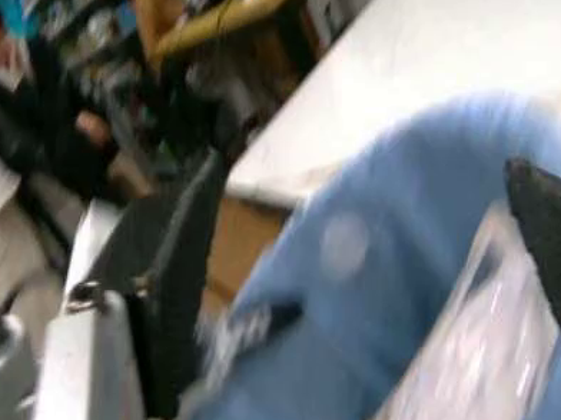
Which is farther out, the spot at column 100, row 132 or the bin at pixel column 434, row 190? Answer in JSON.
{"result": "spot at column 100, row 132"}
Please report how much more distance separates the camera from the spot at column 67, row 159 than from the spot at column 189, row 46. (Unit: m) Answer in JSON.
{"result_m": 0.46}
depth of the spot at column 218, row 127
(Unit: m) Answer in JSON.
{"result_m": 2.34}
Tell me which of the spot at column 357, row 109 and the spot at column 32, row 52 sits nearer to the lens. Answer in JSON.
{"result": "spot at column 357, row 109"}
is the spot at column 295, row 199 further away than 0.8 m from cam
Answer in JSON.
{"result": false}
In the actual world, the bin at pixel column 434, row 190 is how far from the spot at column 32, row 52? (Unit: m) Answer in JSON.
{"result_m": 2.44}
